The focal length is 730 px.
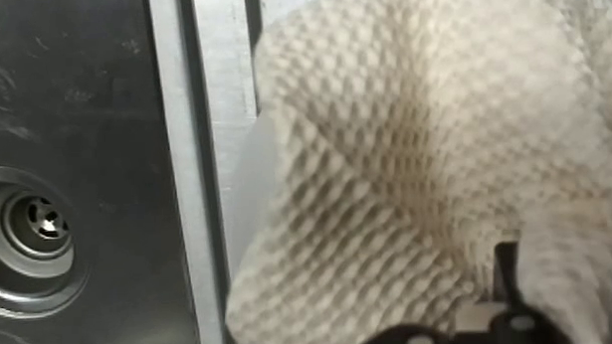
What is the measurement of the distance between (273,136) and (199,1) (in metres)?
0.204

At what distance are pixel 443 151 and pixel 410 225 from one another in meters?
0.019

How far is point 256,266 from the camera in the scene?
6.49 inches

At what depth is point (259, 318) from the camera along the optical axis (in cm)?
16.5

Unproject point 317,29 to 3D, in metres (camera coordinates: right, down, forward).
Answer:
(0.003, -0.032, 0.171)

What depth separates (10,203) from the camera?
0.505 m

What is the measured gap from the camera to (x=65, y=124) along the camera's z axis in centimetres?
46.3

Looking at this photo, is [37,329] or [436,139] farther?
[37,329]

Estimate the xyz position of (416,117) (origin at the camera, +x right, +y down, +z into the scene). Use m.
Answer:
(0.026, -0.013, 0.169)

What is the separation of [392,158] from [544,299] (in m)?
0.054

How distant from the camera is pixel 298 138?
162mm

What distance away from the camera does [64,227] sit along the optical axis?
502 mm

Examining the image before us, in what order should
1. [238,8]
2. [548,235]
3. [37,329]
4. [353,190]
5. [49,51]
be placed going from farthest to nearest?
[37,329] > [49,51] > [238,8] > [353,190] > [548,235]

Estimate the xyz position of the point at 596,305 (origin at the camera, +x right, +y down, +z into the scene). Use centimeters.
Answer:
(5.1, 2.3, 12.2)

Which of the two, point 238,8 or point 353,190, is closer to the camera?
point 353,190

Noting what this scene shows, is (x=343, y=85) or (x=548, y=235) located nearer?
(x=548, y=235)

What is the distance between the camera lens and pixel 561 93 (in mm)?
155

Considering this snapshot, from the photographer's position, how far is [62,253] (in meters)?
0.506

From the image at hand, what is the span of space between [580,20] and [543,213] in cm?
4.8

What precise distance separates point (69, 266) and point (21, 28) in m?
0.153

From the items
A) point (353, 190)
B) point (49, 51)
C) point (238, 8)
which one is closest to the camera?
point (353, 190)

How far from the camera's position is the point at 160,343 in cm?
48.1
